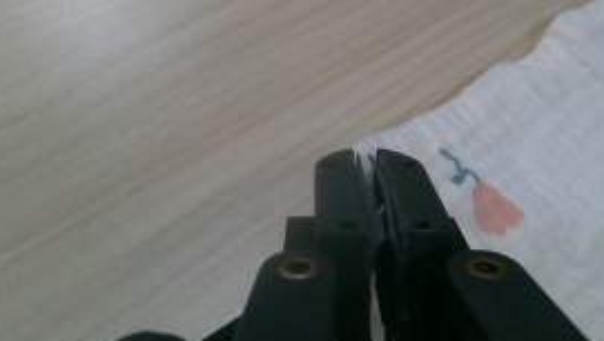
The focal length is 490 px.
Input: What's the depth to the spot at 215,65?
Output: 16.0 centimetres
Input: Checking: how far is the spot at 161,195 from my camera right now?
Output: 13.2 centimetres
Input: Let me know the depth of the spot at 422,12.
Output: 19.0 centimetres
